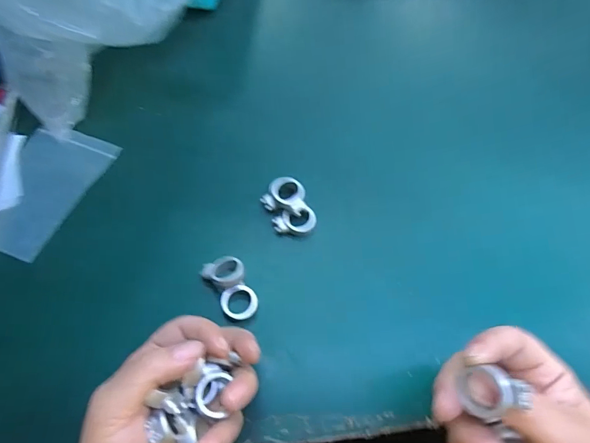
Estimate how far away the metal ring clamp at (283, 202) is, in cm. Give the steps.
Opposite edges: (261, 197), (304, 197)
True span ≈ 3.7 cm
Apparent span = 304 - 261 = 43 px
Focal length ≈ 380 px
Distance from the camera = focal length * true span / apparent span = 380 * 3.7 / 43 = 32.7 cm
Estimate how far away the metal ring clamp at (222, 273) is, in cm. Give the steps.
Opposite edges: (200, 273), (244, 273)
True span ≈ 3.4 cm
Apparent span = 244 - 200 = 44 px
Distance from the camera = focal length * true span / apparent span = 380 * 3.4 / 44 = 29.4 cm
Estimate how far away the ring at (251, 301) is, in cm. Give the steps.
Opposite edges: (220, 302), (258, 302)
True span ≈ 2.9 cm
Apparent span = 258 - 220 = 38 px
Distance from the camera = focal length * true span / apparent span = 380 * 2.9 / 38 = 29.0 cm
